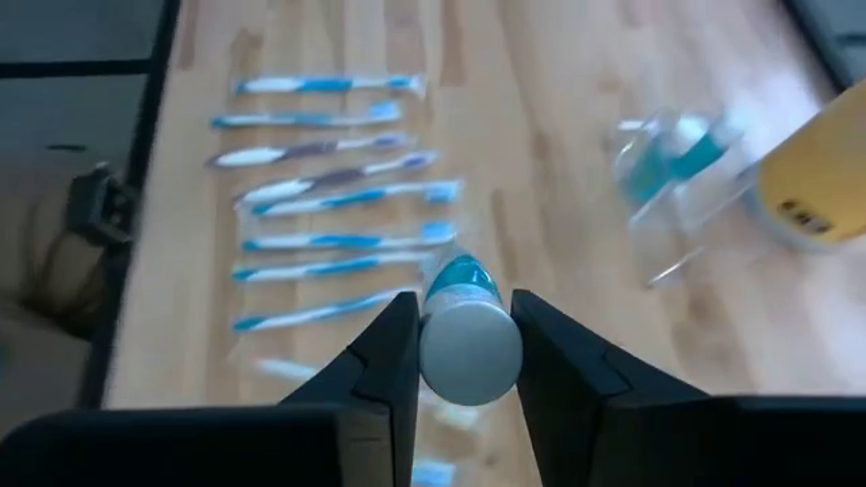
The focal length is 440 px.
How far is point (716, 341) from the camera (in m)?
0.369
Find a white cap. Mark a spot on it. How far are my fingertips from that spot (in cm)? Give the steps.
Where the fingertips would meet: at (473, 315), depth ≈ 10.9 cm
White cap: at (470, 346), depth ≈ 8.8 cm
Forward = object depth - fingertip depth = 8.8 - 10.9 = -2.1 cm
Right of the fingertips ≈ -0.3 cm
Down from the fingertips ≈ 0.3 cm
Straight-line distance = √(forward² + right² + down²) = √((-2.1)² + (-0.3)² + 0.3²) = 2.1 cm
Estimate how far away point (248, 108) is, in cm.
44.2
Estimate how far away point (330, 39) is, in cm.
48.8
